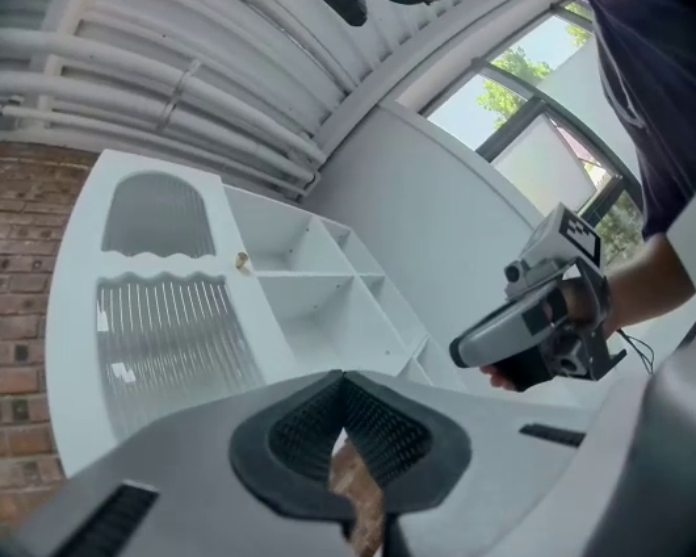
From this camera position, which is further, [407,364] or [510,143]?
[510,143]

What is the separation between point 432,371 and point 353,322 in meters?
0.460

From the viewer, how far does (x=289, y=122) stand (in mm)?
1267

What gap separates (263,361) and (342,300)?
1.527 feet

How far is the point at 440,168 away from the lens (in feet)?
3.512

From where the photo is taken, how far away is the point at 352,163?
1.396 meters

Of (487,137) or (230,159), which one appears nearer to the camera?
(230,159)

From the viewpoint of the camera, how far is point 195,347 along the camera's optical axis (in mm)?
387

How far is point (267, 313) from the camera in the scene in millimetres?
304

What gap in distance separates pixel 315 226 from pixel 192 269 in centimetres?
56.9

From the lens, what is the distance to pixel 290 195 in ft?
5.197

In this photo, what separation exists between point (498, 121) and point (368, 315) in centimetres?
183.9

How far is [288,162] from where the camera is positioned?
1141mm

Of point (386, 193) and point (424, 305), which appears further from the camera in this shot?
point (386, 193)

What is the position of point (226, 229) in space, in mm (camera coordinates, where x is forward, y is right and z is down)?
(353, -243, -99)

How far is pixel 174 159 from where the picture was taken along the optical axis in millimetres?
760

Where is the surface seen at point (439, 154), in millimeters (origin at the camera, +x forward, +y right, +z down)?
(1070, 578, -782)

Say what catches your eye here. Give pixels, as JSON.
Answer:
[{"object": "small white sticker", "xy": [121, 373]}]
